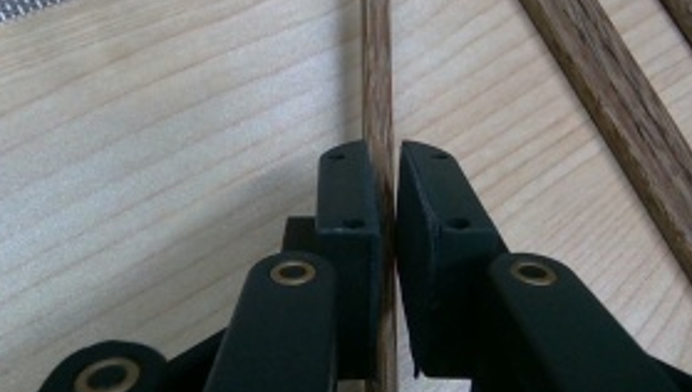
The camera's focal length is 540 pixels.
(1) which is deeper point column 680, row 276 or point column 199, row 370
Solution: point column 680, row 276
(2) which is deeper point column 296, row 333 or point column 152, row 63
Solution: point column 152, row 63
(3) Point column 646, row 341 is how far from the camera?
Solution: 127mm
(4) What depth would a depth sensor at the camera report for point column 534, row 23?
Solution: 148mm
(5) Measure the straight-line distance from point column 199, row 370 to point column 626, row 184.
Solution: 117mm
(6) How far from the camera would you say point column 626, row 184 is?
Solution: 139mm
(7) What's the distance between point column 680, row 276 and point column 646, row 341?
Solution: 20mm
